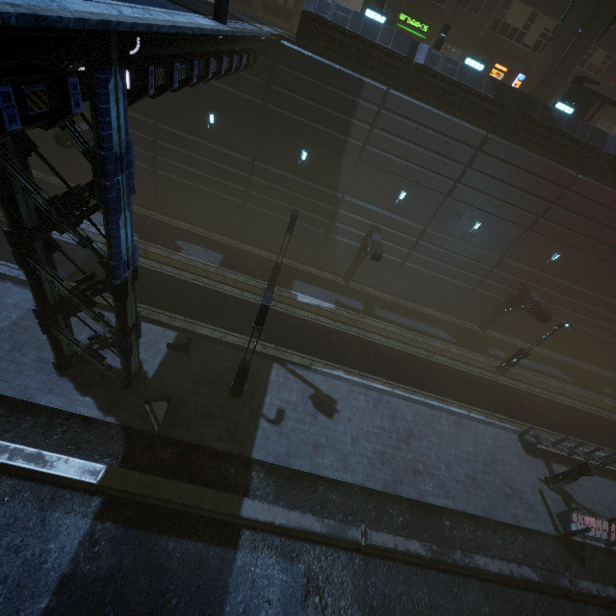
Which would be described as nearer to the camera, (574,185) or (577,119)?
(577,119)

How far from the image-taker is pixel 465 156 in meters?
17.6

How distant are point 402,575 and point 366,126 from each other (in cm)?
2137

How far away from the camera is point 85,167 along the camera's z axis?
20609 mm

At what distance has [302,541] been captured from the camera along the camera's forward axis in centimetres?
1204

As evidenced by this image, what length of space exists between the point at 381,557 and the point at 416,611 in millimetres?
1940

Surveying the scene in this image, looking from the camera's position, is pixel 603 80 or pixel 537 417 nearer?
pixel 537 417

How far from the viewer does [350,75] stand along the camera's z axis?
1573cm

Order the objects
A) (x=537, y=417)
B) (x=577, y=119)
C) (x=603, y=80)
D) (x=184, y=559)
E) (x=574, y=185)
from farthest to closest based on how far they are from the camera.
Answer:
(x=603, y=80) > (x=537, y=417) > (x=574, y=185) > (x=577, y=119) > (x=184, y=559)

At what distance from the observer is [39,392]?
38.4 ft

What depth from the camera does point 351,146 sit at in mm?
17859

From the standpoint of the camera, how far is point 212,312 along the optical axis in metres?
17.2

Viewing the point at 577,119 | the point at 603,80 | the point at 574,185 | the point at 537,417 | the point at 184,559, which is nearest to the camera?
the point at 184,559

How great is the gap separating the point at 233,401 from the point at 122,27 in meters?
12.6

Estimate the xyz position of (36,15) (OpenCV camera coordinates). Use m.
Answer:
(-3.04, -3.27, 3.45)

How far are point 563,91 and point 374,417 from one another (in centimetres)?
2843

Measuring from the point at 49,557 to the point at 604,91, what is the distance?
137ft

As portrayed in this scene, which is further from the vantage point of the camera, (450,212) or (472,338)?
(472,338)

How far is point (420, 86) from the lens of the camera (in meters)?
16.1

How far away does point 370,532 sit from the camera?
1237cm

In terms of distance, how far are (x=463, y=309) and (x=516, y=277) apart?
429cm

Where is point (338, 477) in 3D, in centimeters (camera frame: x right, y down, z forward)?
(129, 723, 1312)

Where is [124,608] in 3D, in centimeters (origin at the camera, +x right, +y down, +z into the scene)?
(-557, 913, 935)
